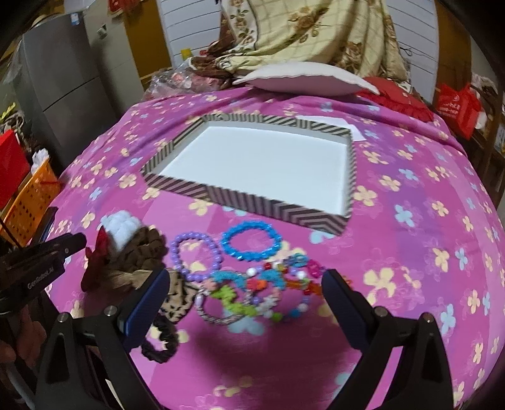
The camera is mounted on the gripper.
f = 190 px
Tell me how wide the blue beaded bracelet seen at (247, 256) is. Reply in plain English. The blue beaded bracelet seen at (247, 256): about 7.0 centimetres.
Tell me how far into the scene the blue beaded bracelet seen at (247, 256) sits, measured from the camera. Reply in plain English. Somewhere near 20.9 centimetres.
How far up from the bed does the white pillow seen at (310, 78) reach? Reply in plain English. It's 11.4 centimetres tall.
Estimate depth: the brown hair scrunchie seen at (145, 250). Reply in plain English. It's about 21.0 centimetres away.
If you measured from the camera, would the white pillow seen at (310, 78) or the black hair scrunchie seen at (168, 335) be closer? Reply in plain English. The black hair scrunchie.
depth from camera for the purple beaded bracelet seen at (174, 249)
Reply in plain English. The depth is 22.7 centimetres.
